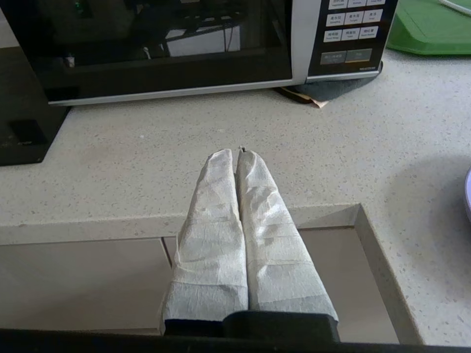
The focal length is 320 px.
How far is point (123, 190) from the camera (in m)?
0.36
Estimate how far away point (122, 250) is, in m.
0.39
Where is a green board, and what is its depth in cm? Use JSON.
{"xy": [433, 31], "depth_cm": 50.0}
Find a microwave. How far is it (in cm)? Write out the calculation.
Position in the image: (115, 50)
Endpoints: (23, 52), (382, 52)
Size in the image = 382 - 23 = 359 px
Physical size: about 48.5 cm
Depth = focal length * physical size / size in the image = 320 * 48.5 / 359 = 43.2 cm
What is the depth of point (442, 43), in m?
0.47
